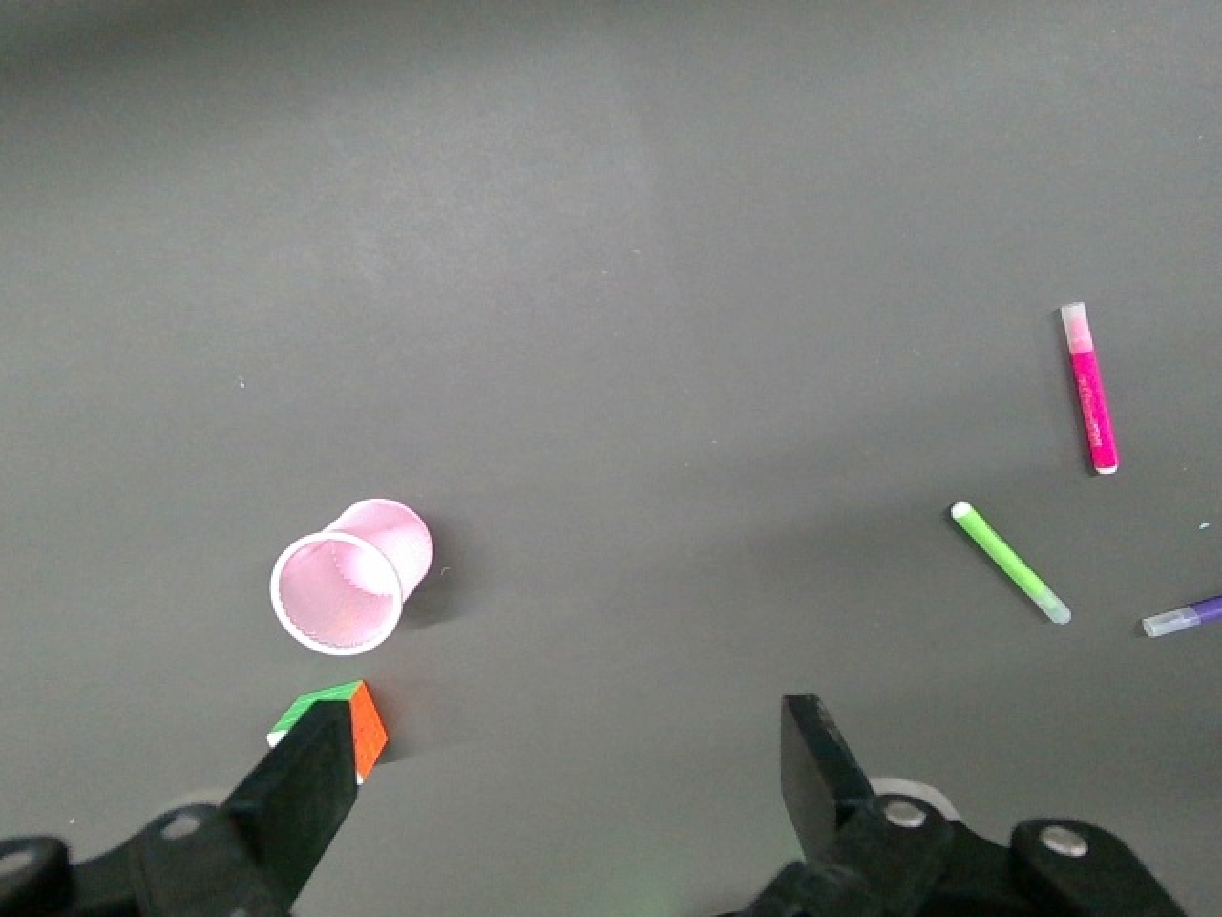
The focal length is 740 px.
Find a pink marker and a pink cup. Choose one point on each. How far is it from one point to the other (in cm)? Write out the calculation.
Pink marker: at (1093, 400), depth: about 54.2 cm
Pink cup: at (346, 577), depth: about 57.5 cm
Gap across the image: about 57.9 cm
Depth gap = 57.5 - 54.2 = 3.3 cm
Total distance = sqrt(gap across the image^2 + depth gap^2) = sqrt(57.9^2 + 3.3^2) = 58.0 cm
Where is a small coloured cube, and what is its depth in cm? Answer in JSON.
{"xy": [367, 725], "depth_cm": 61.2}
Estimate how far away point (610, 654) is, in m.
0.613
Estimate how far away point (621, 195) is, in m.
0.529
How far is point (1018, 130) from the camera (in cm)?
50.9
